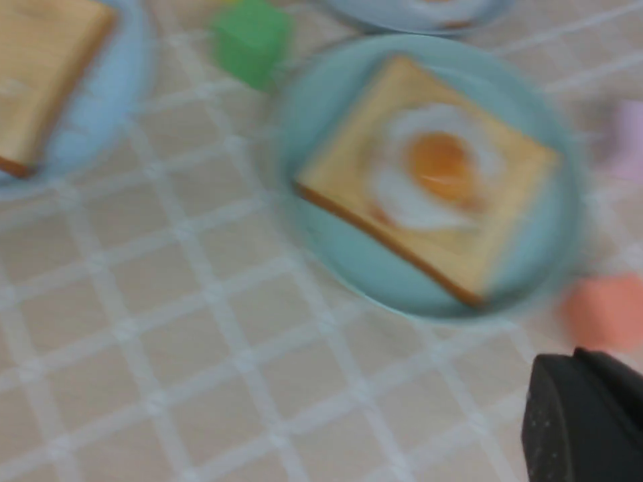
**Question:** How far is the point at <337, 400> to the point at <182, 369>, in mm?
**Answer:** about 81 mm

**Question:** Does the point at <435, 183> sit beyond the 200 mm mark from the camera?
**Answer:** yep

**Question:** What is the Euclidean distance between the point at <385, 82> and the point at <159, 189>, in mm?
**Answer:** about 150 mm

**Question:** I need to know which of the point at <602, 220> and the point at <337, 400> is farther from the camera.
**Answer:** the point at <602, 220>

**Question:** Can you see whether the point at <182, 369> or the point at <385, 82> is farther from the camera?
**Answer:** the point at <385, 82>

**Question:** What's the camera's distance to the point at <159, 189>, in mm?
**Answer:** about 348 mm

**Question:** How far is the point at <483, 144> from the point at <435, 183>, in mm?
**Answer:** about 46 mm

